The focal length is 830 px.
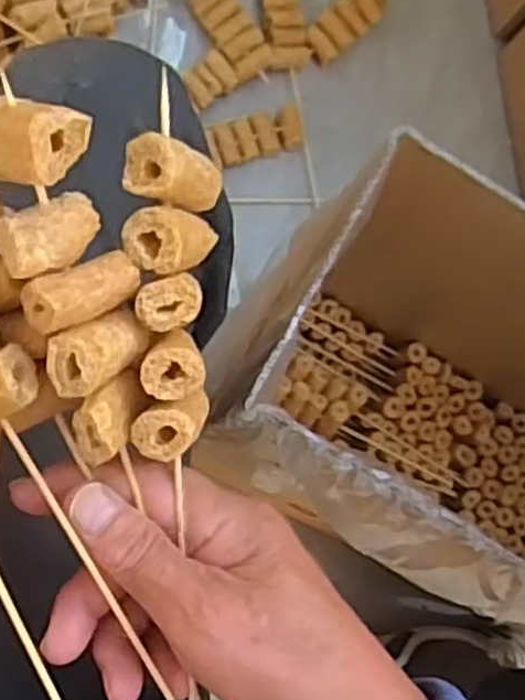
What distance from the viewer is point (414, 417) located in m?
0.792

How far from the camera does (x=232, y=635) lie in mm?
257

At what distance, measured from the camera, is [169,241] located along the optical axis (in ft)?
0.861

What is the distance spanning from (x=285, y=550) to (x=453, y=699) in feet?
0.264

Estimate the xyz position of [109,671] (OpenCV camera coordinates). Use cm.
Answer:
(-5.5, 11.8, 28.3)

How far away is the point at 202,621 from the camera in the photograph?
256mm

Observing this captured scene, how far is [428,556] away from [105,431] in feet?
1.120

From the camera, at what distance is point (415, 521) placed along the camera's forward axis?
1.684 feet

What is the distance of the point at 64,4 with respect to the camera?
0.785 metres

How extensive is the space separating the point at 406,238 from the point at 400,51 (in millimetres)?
360

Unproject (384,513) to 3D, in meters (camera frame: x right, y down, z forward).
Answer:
(0.074, 0.102, 0.512)

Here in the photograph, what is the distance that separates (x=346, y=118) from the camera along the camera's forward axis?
35.52 inches

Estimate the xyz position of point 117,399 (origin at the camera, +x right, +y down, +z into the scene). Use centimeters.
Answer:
(-4.7, 1.7, 26.4)

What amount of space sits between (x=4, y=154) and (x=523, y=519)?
0.702m

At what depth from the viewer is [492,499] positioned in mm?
822

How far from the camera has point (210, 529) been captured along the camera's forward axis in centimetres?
27.6
